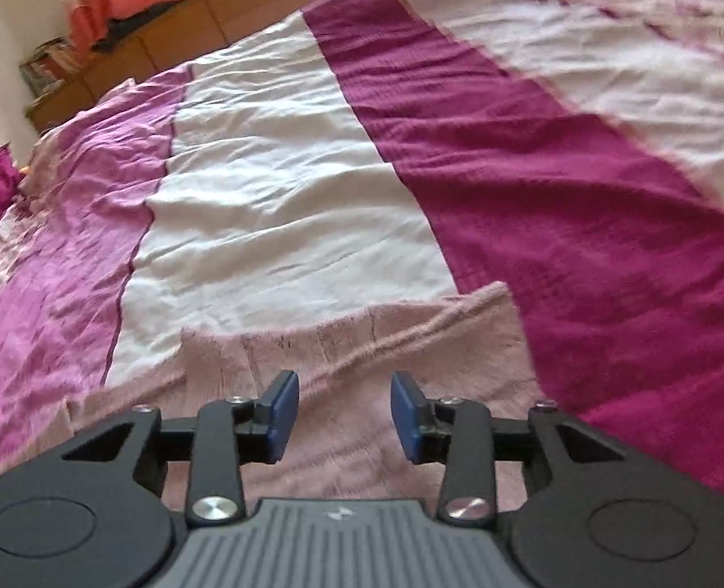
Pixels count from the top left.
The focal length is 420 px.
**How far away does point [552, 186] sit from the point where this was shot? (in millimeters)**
259 millimeters.

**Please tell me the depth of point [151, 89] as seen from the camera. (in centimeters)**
85.9 centimeters.

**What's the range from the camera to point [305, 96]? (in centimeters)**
54.0 centimeters.

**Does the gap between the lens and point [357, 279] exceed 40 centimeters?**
No.

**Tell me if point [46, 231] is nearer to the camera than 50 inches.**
Yes.

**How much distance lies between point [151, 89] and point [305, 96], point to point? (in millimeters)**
582 millimeters.

